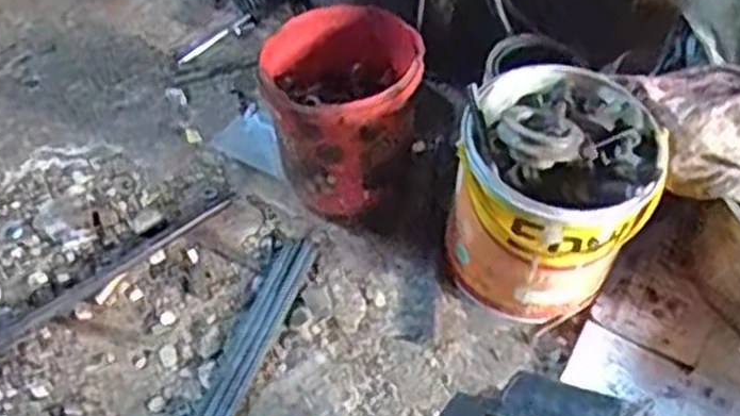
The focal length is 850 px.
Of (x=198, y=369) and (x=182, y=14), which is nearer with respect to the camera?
(x=198, y=369)

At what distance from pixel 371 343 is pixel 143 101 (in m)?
0.408

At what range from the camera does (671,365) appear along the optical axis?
84.1 cm

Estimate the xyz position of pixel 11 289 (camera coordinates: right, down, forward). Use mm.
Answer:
(-361, 83, 847)

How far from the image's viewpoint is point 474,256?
84.3 centimetres

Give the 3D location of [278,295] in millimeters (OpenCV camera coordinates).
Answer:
(-92, 88, 853)

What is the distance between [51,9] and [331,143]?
1.542ft

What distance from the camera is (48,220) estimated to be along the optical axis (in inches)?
35.31

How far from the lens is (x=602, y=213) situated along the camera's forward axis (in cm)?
72.4

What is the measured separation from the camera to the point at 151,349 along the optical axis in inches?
32.35

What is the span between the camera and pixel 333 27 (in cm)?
87.3

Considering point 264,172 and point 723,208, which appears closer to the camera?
point 723,208

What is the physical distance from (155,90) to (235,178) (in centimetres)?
16.7

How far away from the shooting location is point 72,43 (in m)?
1.022

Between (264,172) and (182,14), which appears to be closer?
(264,172)

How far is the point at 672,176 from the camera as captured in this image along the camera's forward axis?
78.8cm

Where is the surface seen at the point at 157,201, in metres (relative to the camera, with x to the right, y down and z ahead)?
(-0.231, -0.007, 0.917)

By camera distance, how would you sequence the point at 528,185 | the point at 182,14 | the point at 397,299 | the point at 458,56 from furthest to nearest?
1. the point at 182,14
2. the point at 458,56
3. the point at 397,299
4. the point at 528,185

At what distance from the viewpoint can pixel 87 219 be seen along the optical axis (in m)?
0.897

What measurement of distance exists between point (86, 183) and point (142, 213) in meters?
0.075

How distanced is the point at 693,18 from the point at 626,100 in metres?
0.164

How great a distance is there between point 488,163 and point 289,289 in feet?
0.787

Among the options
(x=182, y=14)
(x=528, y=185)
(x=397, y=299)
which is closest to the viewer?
(x=528, y=185)
